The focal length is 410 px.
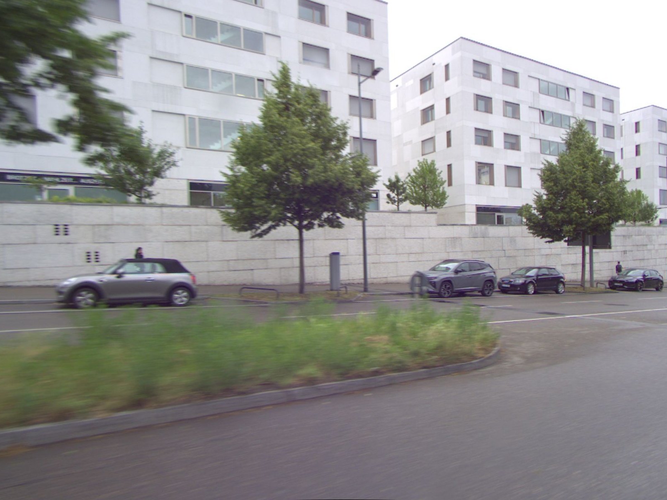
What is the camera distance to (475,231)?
2936 cm

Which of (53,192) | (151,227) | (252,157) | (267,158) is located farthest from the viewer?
(53,192)

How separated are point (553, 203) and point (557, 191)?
73 cm

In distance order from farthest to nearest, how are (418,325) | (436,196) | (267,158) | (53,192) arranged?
(436,196) > (53,192) > (267,158) > (418,325)

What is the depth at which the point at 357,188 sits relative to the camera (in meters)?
15.3

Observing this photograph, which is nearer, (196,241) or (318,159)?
(318,159)

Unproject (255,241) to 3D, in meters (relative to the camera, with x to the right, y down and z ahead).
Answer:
(-4.06, -0.45, 21.60)

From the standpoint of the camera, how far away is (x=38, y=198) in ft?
56.5

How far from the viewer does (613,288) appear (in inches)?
1036

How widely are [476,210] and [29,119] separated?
35.7m

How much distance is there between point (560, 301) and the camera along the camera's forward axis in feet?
53.4

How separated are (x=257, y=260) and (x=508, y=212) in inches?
1060

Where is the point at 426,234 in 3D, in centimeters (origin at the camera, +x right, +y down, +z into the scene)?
(623, -98, 2714)

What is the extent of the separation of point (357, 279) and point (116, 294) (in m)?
14.6

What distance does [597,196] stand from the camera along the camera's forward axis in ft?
74.4

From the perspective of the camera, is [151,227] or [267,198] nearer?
[267,198]

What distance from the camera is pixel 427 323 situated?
6782 mm

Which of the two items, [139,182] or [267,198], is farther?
[139,182]

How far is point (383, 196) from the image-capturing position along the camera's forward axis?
31419 millimetres

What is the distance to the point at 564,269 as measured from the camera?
34562 millimetres

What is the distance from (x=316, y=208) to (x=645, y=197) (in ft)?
176

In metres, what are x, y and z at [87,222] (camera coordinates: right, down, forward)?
(-10.58, -1.12, 18.06)

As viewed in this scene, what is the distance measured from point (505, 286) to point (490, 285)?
2377mm
